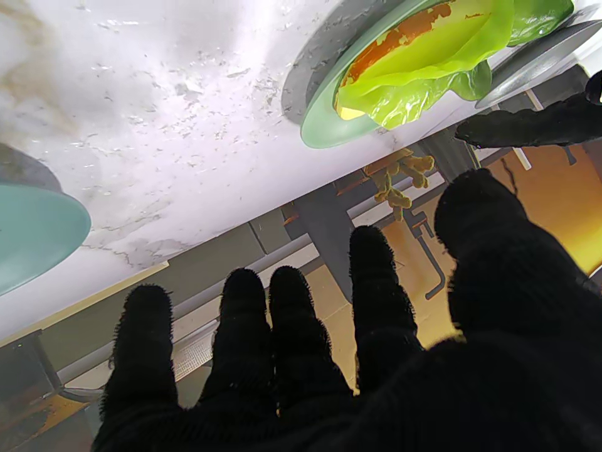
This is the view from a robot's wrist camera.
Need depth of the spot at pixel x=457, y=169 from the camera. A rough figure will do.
74 cm
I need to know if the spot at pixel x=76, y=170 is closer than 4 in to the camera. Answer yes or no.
No
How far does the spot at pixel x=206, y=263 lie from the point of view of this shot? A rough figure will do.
53 cm
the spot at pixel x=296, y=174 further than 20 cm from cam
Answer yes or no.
Yes
